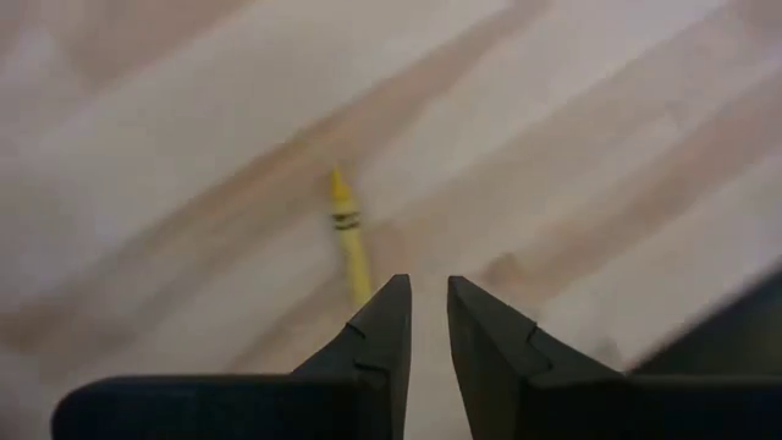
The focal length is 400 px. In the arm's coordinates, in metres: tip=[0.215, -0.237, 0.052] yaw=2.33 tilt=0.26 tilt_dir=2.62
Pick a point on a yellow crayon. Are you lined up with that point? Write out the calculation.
Yellow crayon: pixel (346, 209)
Spot straight below the gripper: (385, 234)
Offset right in the picture ≈ -0.015 m
Offset up in the picture ≈ 0.012 m
Picture right, in the arm's axes = (cos(yaw), sin(yaw)) = (cos(2.33), sin(2.33)) = (-0.688, 0.725)
Picture up, in the arm's axes = (-sin(yaw), cos(yaw)) = (-0.725, -0.688)
Move = offset right × picture right + offset up × picture up = -0.015 × (-0.688, 0.725) + 0.012 × (-0.725, -0.688) = (0.002, -0.019) m
Goal = tip + move = (0.215, -0.237) + (0.002, -0.019) = (0.217, -0.256) m
Distance to move = √(0.002² + (-0.019)²) = 0.019 m
Lined up (within 0.02 m)? 0.019 < 0.02, so yes
